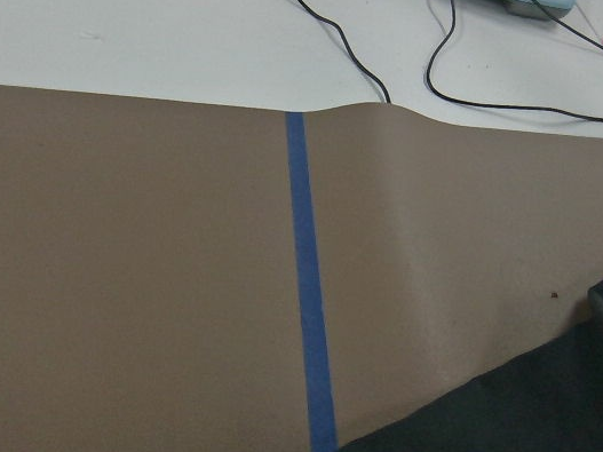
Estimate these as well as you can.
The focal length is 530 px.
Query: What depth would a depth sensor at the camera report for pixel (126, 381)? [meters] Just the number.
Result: 0.197
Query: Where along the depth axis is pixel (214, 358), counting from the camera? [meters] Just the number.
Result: 0.208
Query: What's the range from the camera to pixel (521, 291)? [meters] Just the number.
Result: 0.257
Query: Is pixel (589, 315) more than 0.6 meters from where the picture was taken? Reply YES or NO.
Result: NO
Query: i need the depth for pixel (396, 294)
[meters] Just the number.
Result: 0.242
